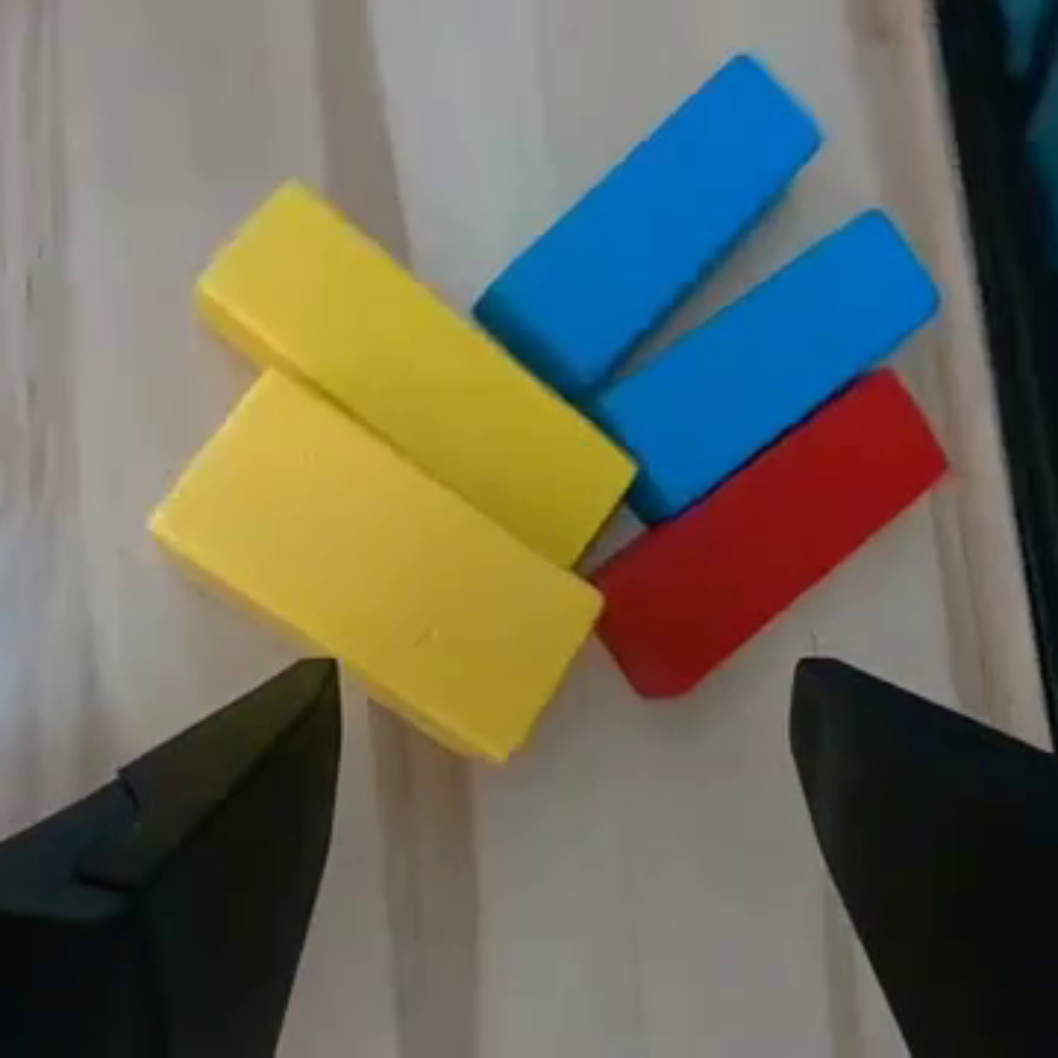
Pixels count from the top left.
Starting your eye at the blue block at (583,295) in the image and moving it to the yellow block at (307,295), does your gaze move right or left?
left

If you stuck a marker halfway between the yellow block at (307,295) and the blue block at (583,295), which side of the marker would the yellow block at (307,295) be on, left or right?
left

Splitting the image down the middle, would the left piece hold more or less of the red block at (727,562) than the right piece?
less

